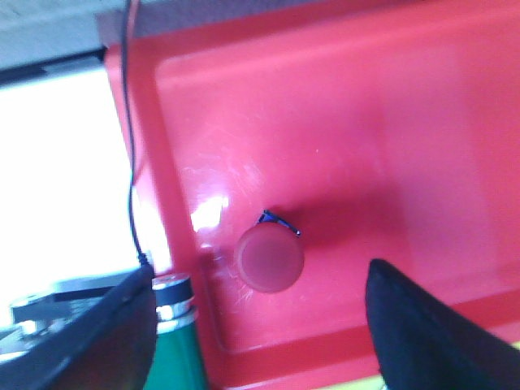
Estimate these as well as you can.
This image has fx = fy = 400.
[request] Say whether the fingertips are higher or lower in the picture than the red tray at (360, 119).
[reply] Lower.
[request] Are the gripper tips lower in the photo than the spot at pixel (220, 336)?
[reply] No.
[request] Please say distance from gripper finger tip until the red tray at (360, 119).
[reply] About 20.1 cm.
